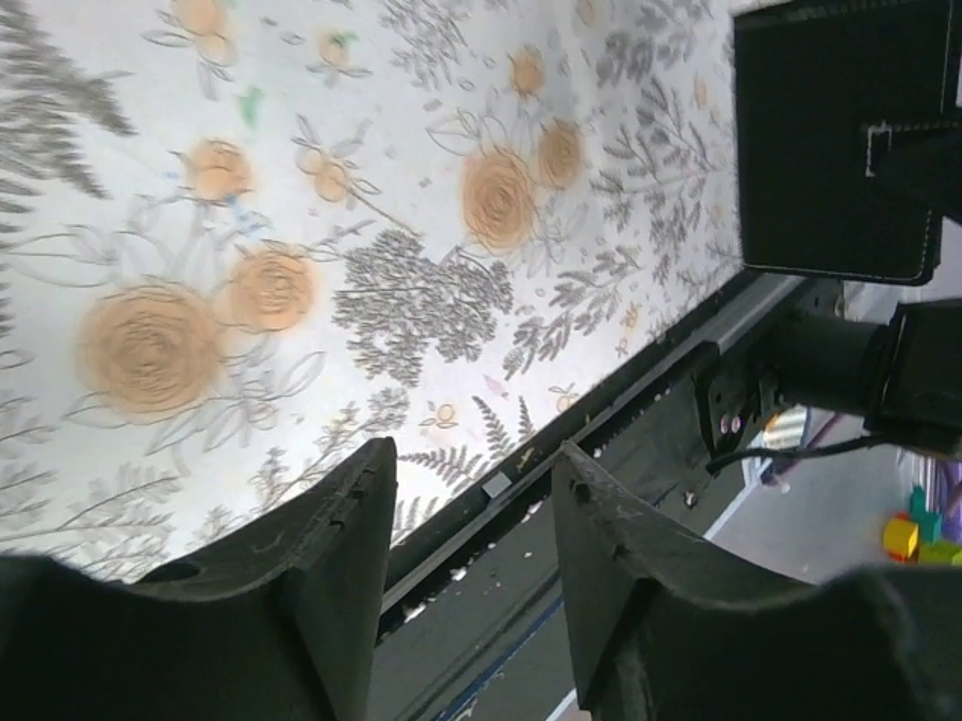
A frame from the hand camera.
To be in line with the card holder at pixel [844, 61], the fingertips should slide 12.7 centimetres to the right.
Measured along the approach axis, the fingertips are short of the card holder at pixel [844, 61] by 14.2 centimetres.
